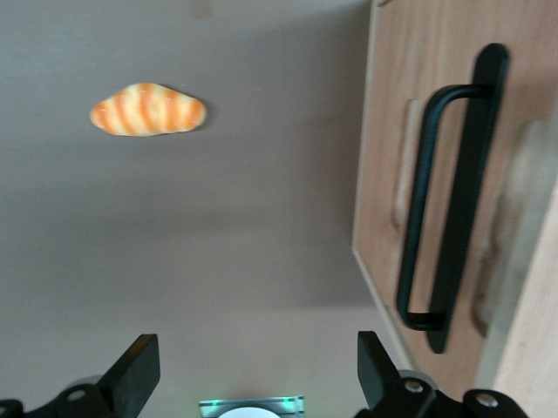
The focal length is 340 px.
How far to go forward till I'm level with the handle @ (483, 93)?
around 4 centimeters

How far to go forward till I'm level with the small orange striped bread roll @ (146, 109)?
around 27 centimeters

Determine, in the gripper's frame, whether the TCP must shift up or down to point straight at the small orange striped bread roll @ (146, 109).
up

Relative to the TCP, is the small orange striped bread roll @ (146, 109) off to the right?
no

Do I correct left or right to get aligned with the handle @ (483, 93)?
right

